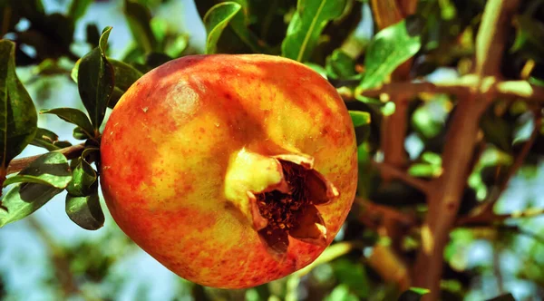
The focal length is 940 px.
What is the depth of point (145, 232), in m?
0.301
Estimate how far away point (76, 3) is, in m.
0.484
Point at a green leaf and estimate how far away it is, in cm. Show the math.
Position in the image: (96, 81)
Opposite edges: (94, 129), (106, 27)
Span in the image = √((106 − 94)² + (129 − 27)²) = 103 px
Real span ≈ 3.7 cm
Distance = focal length × real span / span in the image = 940 × 3.7 / 103 = 33.8 cm
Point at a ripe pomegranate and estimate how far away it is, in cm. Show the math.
Position in the image: (229, 167)
Opposite edges: (101, 163), (356, 172)
Span in the image = √((356 − 101)² + (172 − 163)²) = 255 px
Real span ≈ 8.3 cm
Distance = focal length × real span / span in the image = 940 × 8.3 / 255 = 30.6 cm
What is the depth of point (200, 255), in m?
0.301
